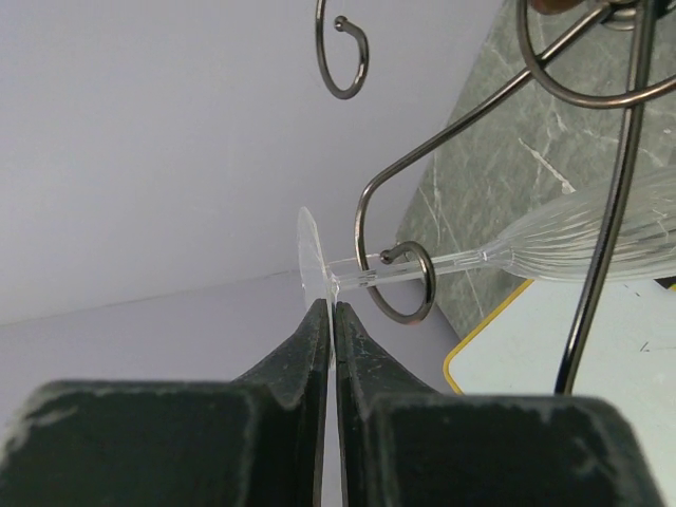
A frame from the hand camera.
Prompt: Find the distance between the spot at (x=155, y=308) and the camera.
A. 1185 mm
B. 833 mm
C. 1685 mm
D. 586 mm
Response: D.

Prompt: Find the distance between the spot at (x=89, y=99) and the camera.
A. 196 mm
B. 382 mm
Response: B.

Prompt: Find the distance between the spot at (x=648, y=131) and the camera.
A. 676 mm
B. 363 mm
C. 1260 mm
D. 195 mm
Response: B.

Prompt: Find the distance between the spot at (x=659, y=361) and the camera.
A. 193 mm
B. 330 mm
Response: B.

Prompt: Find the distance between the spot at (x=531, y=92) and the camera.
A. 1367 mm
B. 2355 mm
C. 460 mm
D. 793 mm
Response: C.

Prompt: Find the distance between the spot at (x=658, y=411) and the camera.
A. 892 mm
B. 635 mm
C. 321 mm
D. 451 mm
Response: C.

